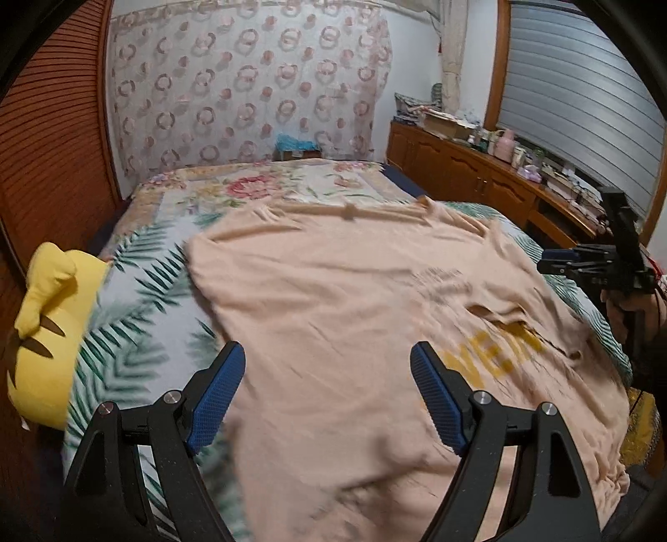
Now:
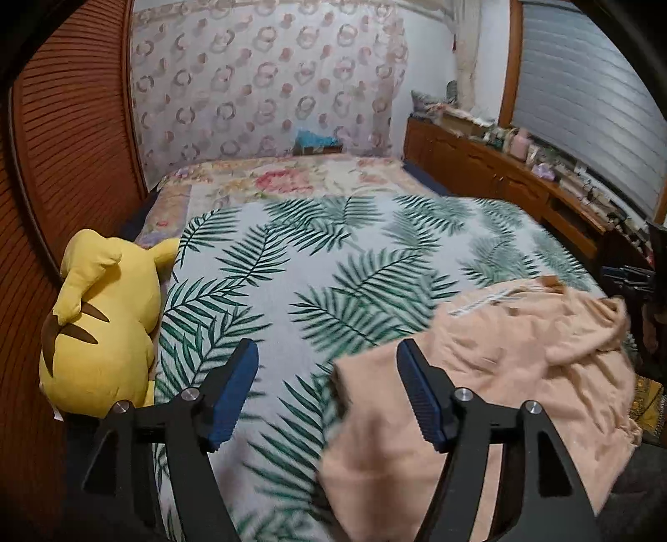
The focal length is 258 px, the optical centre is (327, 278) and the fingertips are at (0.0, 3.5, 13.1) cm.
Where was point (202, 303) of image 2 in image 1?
[114, 329]
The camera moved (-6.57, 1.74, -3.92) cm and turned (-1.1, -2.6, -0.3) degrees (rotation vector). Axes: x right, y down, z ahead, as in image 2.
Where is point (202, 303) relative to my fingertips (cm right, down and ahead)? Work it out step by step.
Match in image 1: (114, 329)
Lens distortion: too large to triangulate
Depth ≈ 21.2 cm
Right of the camera ≈ -11.2 cm
Down from the camera ≈ 2.2 cm
From the fingertips = (right, down, depth) − fingertips = (-11.2, 2.2, 21.2) − (0.0, 3.5, 13.1) = (-11.2, -1.3, 8.1) cm
If I closed now, would that point be between the fingertips? no
